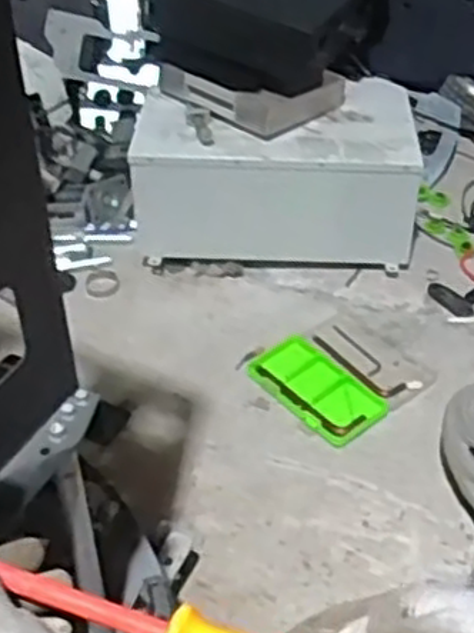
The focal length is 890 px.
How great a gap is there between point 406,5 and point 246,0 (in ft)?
1.135

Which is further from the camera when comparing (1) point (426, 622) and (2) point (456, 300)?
(2) point (456, 300)

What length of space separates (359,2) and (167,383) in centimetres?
67.4

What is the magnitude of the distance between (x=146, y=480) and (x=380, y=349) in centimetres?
38.1

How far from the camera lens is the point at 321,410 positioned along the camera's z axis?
1.169m

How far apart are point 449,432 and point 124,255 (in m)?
0.613

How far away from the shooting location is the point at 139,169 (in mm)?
1288

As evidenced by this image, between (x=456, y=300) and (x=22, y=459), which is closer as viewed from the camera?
(x=22, y=459)

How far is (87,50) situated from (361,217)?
559 mm

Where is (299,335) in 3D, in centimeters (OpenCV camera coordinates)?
(9.0, 2.6, 127.1)

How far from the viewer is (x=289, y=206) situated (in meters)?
1.329

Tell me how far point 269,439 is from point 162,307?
0.302m

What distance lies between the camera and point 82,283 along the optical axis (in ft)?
4.536

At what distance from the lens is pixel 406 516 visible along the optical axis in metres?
1.049

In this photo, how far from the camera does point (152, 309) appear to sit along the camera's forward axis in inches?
52.60

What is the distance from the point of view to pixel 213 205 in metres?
1.332

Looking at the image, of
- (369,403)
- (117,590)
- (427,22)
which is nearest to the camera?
(117,590)

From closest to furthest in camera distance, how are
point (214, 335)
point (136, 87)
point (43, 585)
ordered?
point (43, 585), point (214, 335), point (136, 87)

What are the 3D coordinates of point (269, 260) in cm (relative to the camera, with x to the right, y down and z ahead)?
(5.1, -8.8, 139.2)

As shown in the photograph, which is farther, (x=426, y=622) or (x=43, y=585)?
(x=43, y=585)

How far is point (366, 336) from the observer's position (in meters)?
1.286

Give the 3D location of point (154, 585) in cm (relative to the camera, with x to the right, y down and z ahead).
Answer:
(-6.9, 22.9, 78.2)

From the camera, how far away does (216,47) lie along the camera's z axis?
137.6cm
